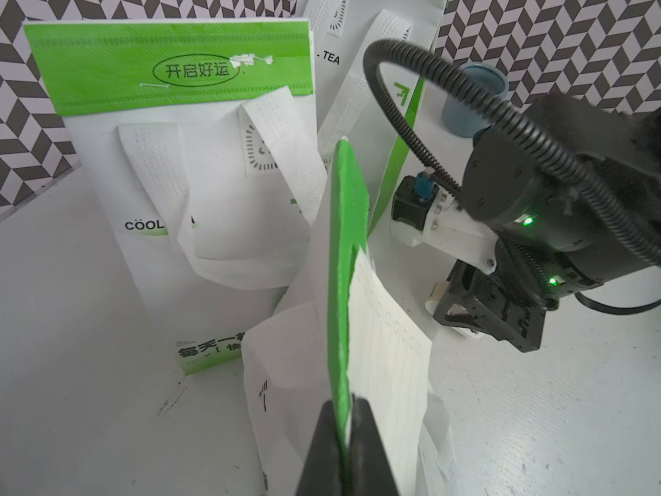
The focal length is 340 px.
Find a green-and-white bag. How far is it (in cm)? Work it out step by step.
Pixel: (184, 101)
Edge pixels: (101, 202), (315, 122)
Size in pixels = sqrt((315 - 101)**2 + (202 - 122)**2) = 228 px
True size ~ 11.7 cm
Distance = focal length * true size / size in pixels = 340 * 11.7 / 228 = 17.4 cm
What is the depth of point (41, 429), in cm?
29.1
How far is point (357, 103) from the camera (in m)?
0.287
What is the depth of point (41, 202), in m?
0.405
